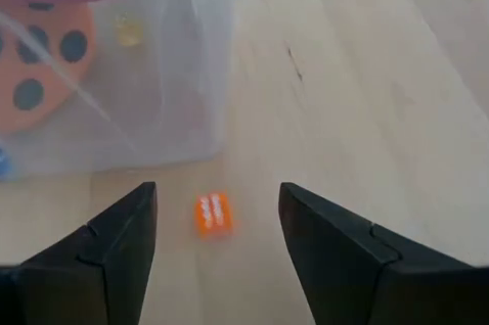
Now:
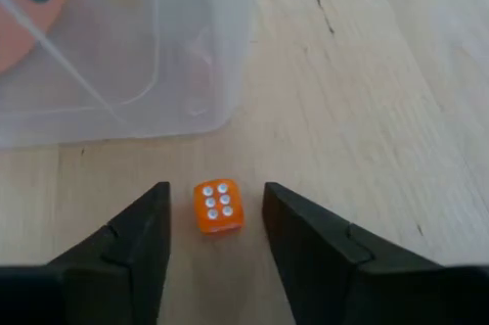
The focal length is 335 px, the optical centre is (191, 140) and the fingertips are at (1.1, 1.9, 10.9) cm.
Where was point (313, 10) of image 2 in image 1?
[285, 59]
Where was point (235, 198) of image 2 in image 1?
[225, 208]
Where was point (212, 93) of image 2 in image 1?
[207, 127]
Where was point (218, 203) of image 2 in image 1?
[212, 212]
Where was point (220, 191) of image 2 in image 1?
[214, 202]
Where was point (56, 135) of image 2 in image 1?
[88, 166]
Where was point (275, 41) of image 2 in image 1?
[256, 85]
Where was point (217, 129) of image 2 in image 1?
[212, 156]
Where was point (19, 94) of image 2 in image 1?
[57, 134]
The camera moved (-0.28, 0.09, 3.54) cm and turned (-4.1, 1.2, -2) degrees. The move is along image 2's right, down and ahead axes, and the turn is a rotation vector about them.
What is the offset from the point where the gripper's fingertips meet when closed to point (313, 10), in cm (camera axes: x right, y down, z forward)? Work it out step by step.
Same point in image 1: (285, 59)
Lens distortion: small
Without the rotation = (285, 59) rotated by (4.1, -1.2, 2) degrees = (282, 37)
Parallax in x = 282 - 313 = -31 px
Pixels from centre = 282 - 191 = 91 px
Depth = (focal length * move right - pixels from centre * move ahead) / parallax = (335 * (-0.28) - 91 * 3.54) / (-31) = (-93.8 - 322.14) / (-31) = -415.94 / (-31) = 13.4 cm
Right of the camera = (x - centre x) * depth / focal length = (313 - 191) * 13.4 / 335 = 4.9 cm
Down from the camera = (y - centre y) * depth / focal length = (10 - 140) * 13.4 / 335 = -5.2 cm
From the fingertips = (right, down, depth) - fingertips = (4.9, -5.2, 13.4) - (1.1, 1.9, 10.9) = (3.8, -7.1, 2.5) cm
Between the fingers? no
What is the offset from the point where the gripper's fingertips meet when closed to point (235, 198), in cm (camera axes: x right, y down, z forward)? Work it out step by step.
Same point in image 1: (225, 208)
Lens distortion: small
Without the rotation = (225, 208) rotated by (4.1, -1.2, 2) degrees = (216, 184)
Parallax in x = 216 - 235 = -19 px
Pixels from centre = 216 - 191 = 25 px
Depth = (focal length * move right - pixels from centre * move ahead) / parallax = (335 * (-0.28) - 25 * 3.54) / (-19) = (-93.8 - 88.5) / (-19) = -182.3 / (-19) = 9.6 cm
Right of the camera = (x - centre x) * depth / focal length = (235 - 191) * 9.6 / 335 = 1.3 cm
Down from the camera = (y - centre y) * depth / focal length = (198 - 140) * 9.6 / 335 = 1.7 cm
From the fingertips = (right, down, depth) - fingertips = (1.3, 1.7, 9.6) - (1.1, 1.9, 10.9) = (0.2, -0.2, -1.3) cm
Between the fingers? yes
